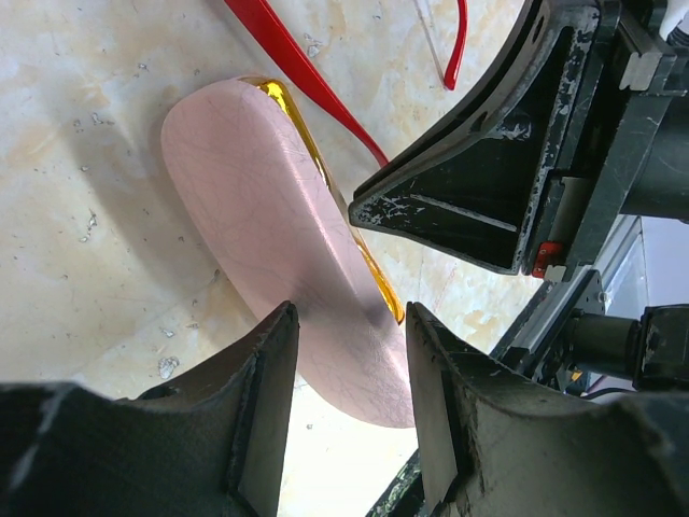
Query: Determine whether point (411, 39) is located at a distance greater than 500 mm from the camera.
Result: Nope
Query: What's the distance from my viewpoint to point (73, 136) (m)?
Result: 0.150 m
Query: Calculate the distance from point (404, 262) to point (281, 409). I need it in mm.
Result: 174 mm
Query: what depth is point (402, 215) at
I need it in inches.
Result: 7.3 in
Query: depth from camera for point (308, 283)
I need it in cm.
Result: 14.2 cm
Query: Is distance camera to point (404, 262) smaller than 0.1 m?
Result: Nope
